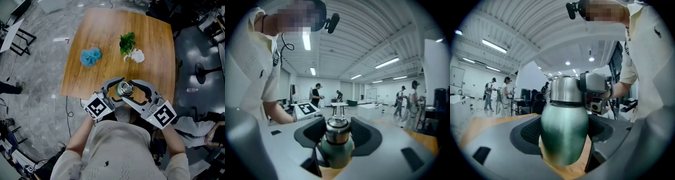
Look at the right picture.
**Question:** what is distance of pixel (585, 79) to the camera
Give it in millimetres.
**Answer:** 70mm

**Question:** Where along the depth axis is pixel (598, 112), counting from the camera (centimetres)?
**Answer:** 10.9cm

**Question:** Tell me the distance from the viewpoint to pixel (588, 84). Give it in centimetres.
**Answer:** 6.9cm

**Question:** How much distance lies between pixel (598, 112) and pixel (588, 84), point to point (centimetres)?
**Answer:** 9.1cm

